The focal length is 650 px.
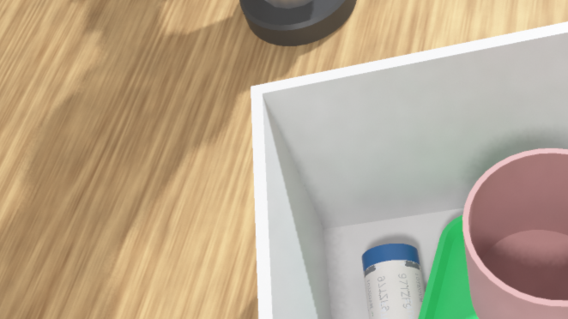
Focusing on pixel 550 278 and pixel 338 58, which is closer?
pixel 550 278

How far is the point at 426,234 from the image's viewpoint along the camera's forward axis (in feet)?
1.929

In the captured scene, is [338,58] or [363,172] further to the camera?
[338,58]

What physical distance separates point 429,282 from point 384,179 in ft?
0.295

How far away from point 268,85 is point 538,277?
0.707 feet

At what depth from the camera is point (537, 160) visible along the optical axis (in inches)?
14.32

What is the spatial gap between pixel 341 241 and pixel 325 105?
19.3 centimetres

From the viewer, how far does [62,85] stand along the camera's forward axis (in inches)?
31.73

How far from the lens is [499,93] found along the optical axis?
451 mm

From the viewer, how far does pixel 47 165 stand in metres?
0.744

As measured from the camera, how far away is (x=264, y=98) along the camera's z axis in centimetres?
44.0

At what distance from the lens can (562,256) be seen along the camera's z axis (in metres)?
0.429

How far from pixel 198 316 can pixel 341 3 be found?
36.6 cm

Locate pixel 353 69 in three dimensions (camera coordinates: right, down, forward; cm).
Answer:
(4.5, -5.9, 42.7)

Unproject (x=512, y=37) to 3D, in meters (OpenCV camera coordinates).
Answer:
(0.141, -0.075, 0.410)

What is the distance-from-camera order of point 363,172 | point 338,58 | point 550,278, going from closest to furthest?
point 550,278, point 363,172, point 338,58

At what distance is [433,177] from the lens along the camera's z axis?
1.783 ft
